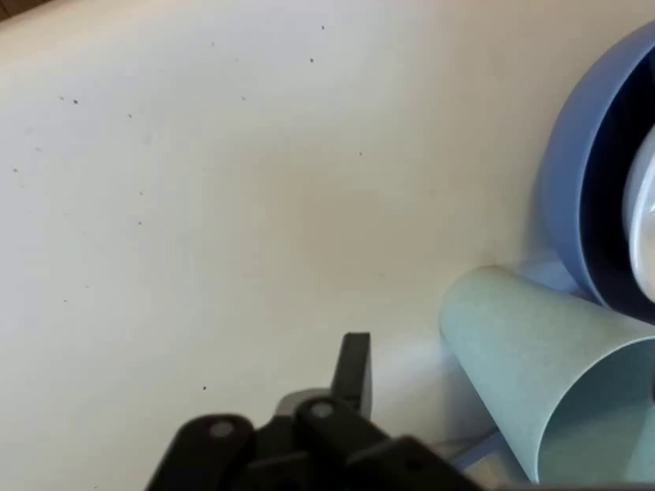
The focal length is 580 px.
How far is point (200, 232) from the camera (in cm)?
26.5
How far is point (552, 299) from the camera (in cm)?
27.0
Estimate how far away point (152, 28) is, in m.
0.228
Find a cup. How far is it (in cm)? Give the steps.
Position in the image: (515, 339)
Edges: (495, 421), (650, 326)
Apparent size = √((650 - 495)² + (421 - 326)²) = 182 px
True size ≈ 7.7 cm
Depth = focal length · true size / apparent size = 580 · 7.7 / 182 = 24.5 cm
